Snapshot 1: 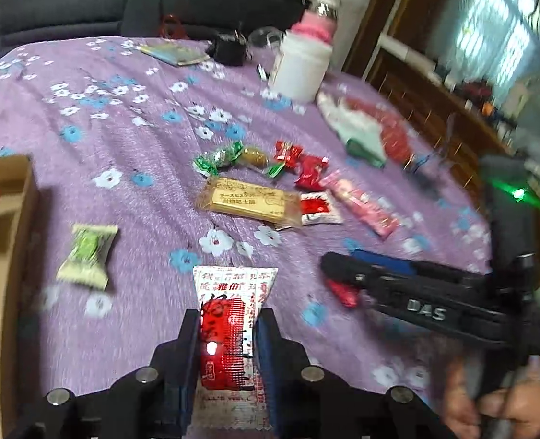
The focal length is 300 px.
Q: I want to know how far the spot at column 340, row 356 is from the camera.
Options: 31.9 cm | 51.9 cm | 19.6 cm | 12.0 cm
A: 19.6 cm
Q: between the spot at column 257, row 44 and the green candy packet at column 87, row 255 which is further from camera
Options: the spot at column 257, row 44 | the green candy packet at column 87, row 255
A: the spot at column 257, row 44
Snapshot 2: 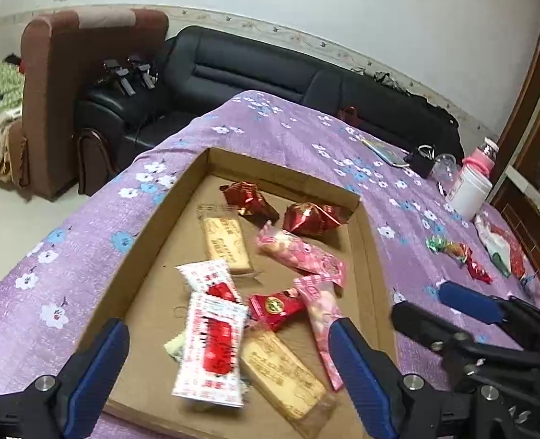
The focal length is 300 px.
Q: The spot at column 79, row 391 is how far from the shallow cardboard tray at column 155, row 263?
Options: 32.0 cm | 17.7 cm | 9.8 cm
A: 17.7 cm
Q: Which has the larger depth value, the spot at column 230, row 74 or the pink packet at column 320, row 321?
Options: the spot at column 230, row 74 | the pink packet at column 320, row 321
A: the spot at column 230, row 74
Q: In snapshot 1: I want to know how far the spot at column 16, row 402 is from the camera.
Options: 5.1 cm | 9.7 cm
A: 9.7 cm
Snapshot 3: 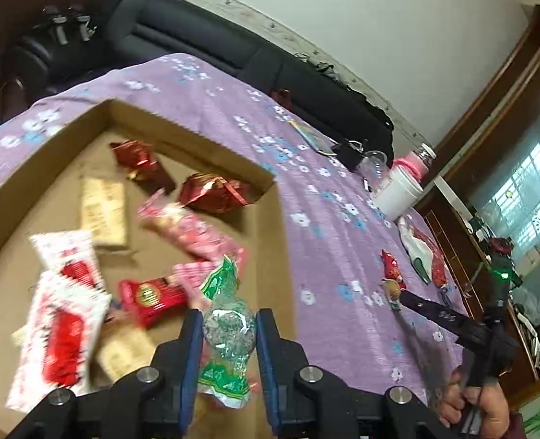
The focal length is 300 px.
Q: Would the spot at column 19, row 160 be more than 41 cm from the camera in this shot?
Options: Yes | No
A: No
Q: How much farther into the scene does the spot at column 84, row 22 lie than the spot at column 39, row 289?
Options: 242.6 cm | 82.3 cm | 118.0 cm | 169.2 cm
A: 82.3 cm
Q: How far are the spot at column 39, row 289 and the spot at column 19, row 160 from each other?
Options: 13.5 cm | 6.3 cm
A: 13.5 cm
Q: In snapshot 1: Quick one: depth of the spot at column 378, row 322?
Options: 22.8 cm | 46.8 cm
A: 22.8 cm
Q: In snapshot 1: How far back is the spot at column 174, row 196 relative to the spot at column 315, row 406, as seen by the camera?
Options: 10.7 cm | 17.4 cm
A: 17.4 cm
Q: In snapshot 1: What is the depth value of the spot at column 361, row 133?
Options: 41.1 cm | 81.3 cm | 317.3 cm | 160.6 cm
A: 41.1 cm
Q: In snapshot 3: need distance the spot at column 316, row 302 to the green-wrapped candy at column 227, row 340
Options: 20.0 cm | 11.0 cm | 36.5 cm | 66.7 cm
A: 20.0 cm
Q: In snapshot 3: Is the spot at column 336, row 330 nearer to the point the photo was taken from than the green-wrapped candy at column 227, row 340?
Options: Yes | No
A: No
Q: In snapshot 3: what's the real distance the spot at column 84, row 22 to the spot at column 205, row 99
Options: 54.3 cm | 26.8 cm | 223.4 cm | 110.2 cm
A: 110.2 cm
